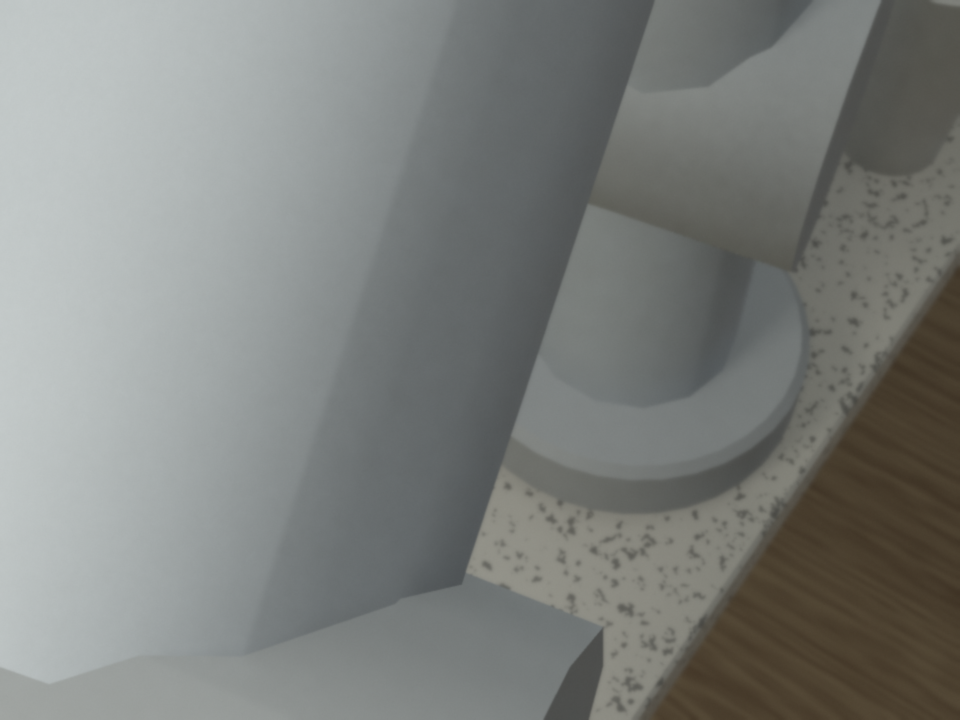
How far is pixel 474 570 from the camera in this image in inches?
24.36

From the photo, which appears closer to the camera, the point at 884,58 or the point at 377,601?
the point at 377,601

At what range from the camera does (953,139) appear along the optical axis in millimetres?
747

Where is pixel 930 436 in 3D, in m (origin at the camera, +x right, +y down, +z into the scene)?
(0.479, 0.081, 1.705)

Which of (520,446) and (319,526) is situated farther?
(520,446)

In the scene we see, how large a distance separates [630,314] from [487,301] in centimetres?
38.9

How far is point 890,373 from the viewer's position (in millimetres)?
1749

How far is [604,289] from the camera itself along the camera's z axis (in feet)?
1.849

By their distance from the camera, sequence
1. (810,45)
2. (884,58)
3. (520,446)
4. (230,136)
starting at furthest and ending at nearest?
(884,58) > (520,446) > (810,45) > (230,136)

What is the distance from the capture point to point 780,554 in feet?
5.327

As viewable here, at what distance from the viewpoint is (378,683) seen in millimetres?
176

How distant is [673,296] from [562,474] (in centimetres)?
9.3

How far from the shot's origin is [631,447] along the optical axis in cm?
61.0

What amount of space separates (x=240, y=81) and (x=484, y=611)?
0.232 feet

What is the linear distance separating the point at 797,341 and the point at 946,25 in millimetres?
141

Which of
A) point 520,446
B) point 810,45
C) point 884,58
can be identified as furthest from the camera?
point 884,58

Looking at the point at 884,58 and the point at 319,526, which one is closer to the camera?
the point at 319,526

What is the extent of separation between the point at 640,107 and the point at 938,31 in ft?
0.747

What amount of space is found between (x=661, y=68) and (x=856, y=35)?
2.21 inches

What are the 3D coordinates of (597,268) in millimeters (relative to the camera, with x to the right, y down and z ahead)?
(41, -32, 557)

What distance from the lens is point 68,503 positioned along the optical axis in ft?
0.561

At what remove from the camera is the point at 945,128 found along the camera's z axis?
0.711m

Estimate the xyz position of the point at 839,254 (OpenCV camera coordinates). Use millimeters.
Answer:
(159, -47, 708)
